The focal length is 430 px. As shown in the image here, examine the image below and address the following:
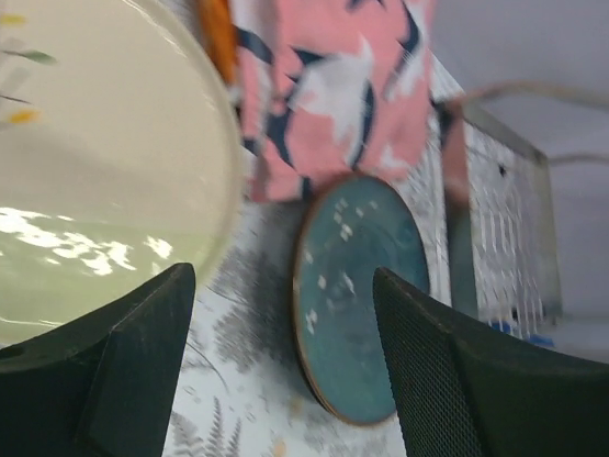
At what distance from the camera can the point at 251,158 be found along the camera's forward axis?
31.6 cm

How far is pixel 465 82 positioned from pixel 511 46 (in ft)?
0.318

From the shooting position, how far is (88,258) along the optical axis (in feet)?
0.753

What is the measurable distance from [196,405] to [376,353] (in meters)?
0.184

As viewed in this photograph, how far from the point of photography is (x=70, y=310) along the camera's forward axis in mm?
218

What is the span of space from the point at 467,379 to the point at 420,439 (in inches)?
1.34

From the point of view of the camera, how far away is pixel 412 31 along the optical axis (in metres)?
0.385

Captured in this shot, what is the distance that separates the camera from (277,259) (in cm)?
34.8

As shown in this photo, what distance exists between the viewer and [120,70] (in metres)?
0.258

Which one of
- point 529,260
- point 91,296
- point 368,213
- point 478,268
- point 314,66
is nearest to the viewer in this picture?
point 91,296

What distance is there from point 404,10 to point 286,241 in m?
0.230

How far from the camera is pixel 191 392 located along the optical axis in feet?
0.910

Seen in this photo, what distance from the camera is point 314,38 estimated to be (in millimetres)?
304

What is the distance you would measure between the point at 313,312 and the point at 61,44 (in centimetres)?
24.6

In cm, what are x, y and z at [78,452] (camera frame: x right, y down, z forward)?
(-3.7, 3.7, 6.8)

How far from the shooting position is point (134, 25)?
265 millimetres

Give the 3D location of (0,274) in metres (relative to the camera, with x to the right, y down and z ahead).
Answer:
(-0.147, 0.022, 0.199)

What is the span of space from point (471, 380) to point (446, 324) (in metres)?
0.022

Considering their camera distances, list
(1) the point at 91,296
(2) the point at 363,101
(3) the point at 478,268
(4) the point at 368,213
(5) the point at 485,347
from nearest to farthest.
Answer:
(5) the point at 485,347
(1) the point at 91,296
(2) the point at 363,101
(4) the point at 368,213
(3) the point at 478,268

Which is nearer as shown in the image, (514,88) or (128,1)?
(128,1)

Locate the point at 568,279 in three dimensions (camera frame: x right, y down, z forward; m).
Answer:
(0.463, 0.089, 0.769)

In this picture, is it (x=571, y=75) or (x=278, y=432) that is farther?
(x=571, y=75)

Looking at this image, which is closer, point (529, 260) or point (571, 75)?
point (571, 75)
